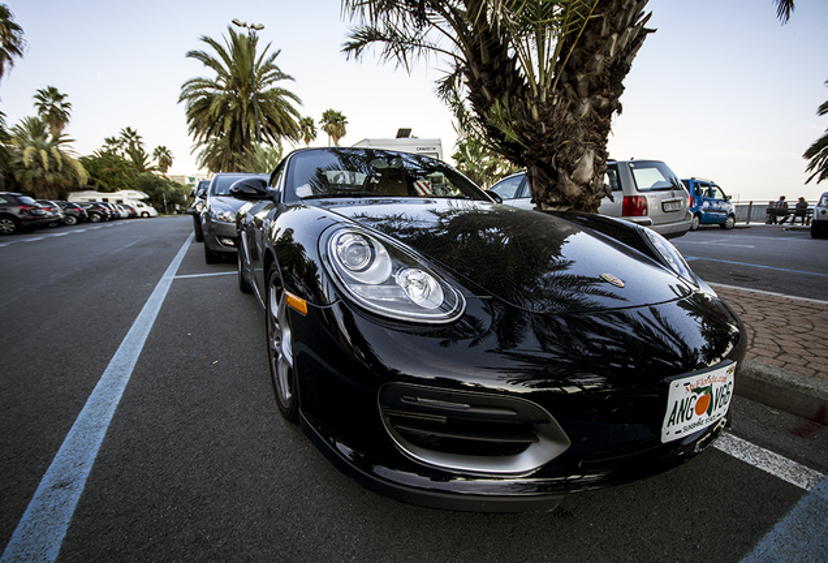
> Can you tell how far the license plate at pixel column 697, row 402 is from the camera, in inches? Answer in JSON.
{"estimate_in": 60.5}
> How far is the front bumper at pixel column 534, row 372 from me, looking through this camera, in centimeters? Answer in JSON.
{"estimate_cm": 140.9}
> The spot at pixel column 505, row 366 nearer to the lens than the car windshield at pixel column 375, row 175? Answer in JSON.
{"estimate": true}
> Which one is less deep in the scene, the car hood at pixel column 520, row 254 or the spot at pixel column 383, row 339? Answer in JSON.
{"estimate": "spot at pixel column 383, row 339"}
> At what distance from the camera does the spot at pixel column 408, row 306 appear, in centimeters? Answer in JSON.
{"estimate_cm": 156.6}
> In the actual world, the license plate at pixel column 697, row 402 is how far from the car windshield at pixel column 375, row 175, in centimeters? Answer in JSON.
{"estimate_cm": 213.0}
